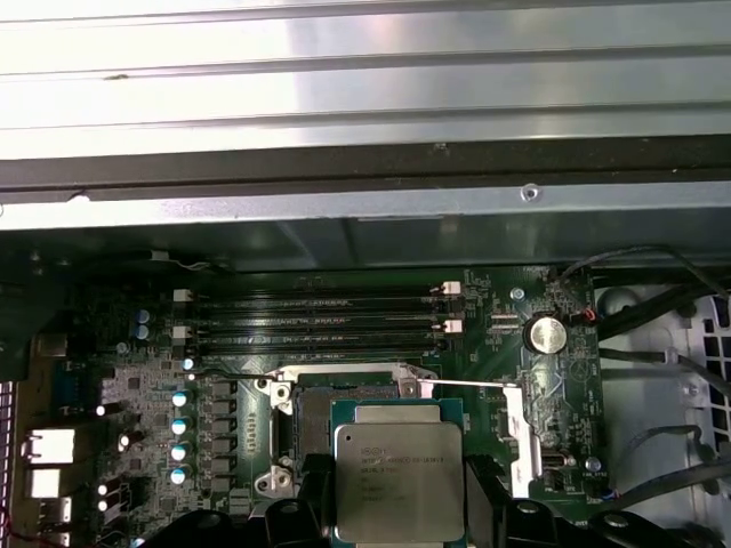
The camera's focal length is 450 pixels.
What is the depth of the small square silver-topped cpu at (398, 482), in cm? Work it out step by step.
Actual size: about 3.9 cm
Edges: (336, 483), (463, 481)
Apparent size = sqrt((463 - 336)^2 + (483 - 481)^2) = 127 px
Depth = focal length * actual size / apparent size = 450 * 3.9 / 127 = 13.8 cm
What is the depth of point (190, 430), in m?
0.254
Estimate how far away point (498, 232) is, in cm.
17.6
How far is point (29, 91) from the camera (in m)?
0.310
